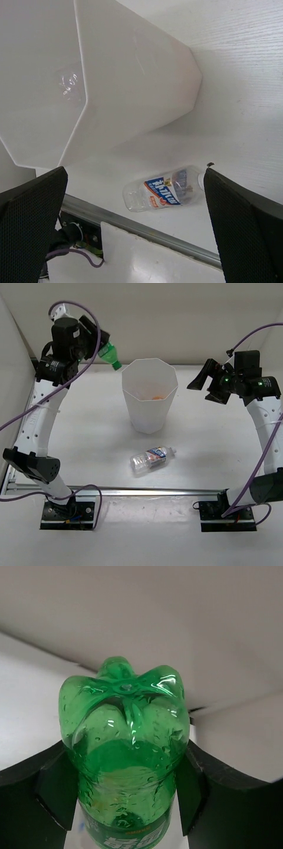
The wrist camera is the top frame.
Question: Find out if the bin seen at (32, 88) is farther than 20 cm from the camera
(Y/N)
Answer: Y

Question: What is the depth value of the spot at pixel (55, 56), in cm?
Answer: 34 cm

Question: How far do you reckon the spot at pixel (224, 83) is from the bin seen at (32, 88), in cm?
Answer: 30 cm

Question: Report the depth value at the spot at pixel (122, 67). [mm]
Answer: 211 mm

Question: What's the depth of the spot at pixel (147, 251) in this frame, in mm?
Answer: 559 mm

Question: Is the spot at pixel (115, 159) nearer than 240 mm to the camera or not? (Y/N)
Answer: N

